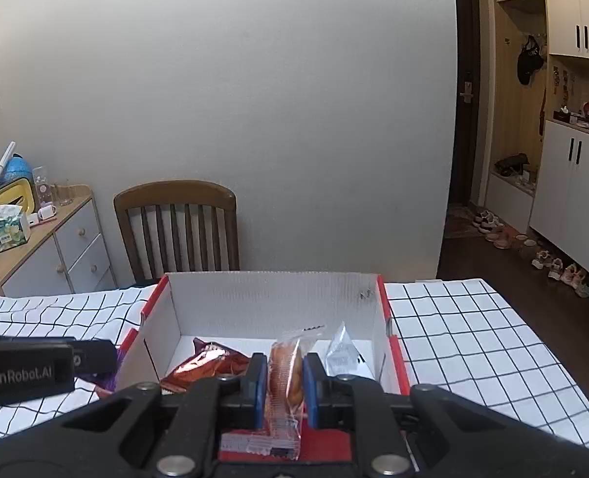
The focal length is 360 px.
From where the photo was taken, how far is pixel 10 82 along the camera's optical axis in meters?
0.899

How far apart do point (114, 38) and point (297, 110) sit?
0.638 m

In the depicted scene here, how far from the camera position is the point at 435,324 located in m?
0.494

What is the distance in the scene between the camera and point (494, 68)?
229.1 centimetres

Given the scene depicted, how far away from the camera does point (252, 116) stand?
107.8cm

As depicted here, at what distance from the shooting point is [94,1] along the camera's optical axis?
33.34 inches

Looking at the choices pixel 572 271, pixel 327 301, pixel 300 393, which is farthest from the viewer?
pixel 572 271

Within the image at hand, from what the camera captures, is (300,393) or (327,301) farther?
(327,301)

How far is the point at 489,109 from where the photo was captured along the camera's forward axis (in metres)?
2.474

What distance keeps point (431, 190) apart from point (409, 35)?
548mm

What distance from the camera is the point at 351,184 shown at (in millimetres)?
1199

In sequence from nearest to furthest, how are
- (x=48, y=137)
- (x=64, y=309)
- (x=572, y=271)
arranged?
(x=64, y=309) → (x=48, y=137) → (x=572, y=271)

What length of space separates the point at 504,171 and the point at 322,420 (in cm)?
299.6

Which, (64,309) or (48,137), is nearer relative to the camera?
(64,309)

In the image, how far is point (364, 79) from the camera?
105.5cm

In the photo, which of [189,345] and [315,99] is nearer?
[189,345]

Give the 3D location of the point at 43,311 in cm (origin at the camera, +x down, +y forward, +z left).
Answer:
(11.7, 52.3, 44.3)

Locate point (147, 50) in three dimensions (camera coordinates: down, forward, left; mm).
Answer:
(-595, 950, 444)

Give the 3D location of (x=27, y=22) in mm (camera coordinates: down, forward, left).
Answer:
(-776, 822, 891)

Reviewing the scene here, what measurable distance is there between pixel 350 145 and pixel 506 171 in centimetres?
202.5

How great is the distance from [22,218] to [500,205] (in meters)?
2.936

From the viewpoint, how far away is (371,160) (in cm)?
116.9

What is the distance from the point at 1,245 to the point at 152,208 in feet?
1.735
